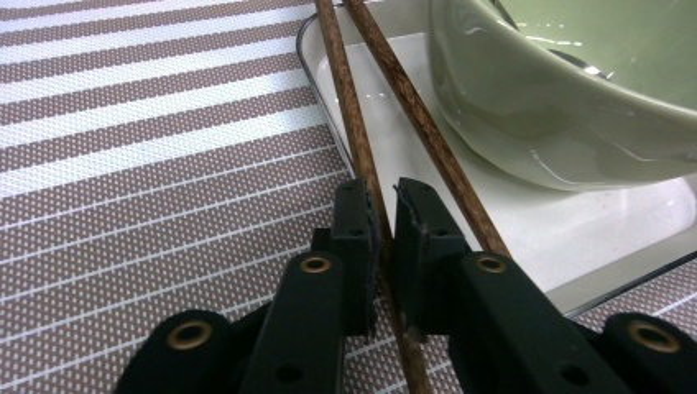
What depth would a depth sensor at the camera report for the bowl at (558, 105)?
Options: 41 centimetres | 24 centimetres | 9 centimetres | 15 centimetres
9 centimetres
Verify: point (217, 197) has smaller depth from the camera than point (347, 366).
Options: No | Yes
No
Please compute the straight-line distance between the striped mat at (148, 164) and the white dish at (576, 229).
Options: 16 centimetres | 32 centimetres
16 centimetres
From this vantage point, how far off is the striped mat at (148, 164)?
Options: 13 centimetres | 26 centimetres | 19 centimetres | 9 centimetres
13 centimetres
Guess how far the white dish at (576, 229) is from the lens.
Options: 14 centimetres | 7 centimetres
14 centimetres
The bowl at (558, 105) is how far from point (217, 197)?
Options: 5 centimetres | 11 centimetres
11 centimetres
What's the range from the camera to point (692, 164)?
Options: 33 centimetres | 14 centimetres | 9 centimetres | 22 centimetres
9 centimetres
